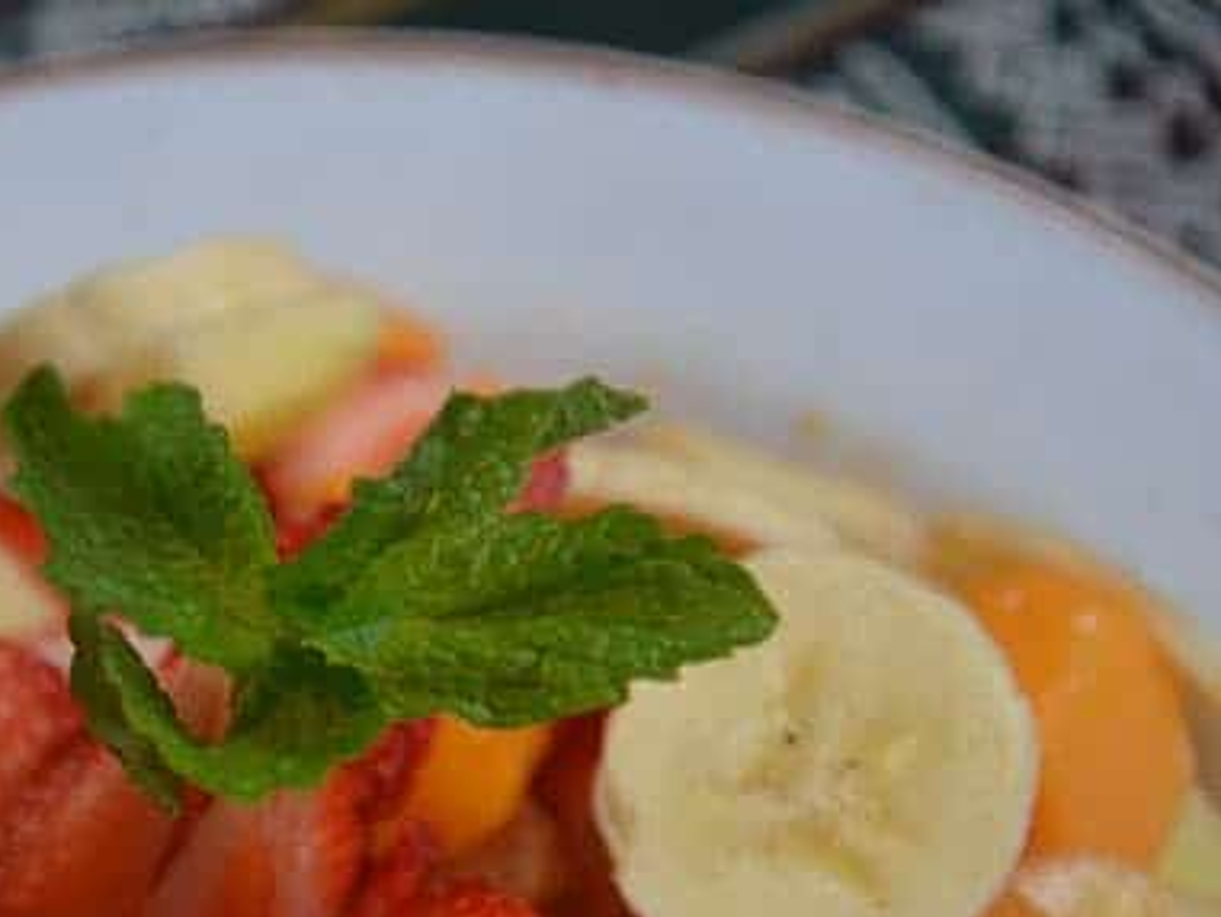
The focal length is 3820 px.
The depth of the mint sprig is two hundred forty-four millimetres.
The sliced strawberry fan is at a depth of two hundred fifty-five millimetres.
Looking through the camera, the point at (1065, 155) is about three hundred thirty-nine millimetres away.
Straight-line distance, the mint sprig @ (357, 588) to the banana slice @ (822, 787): forty-three millimetres.
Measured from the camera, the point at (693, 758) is two hundred sixty-nine millimetres away.
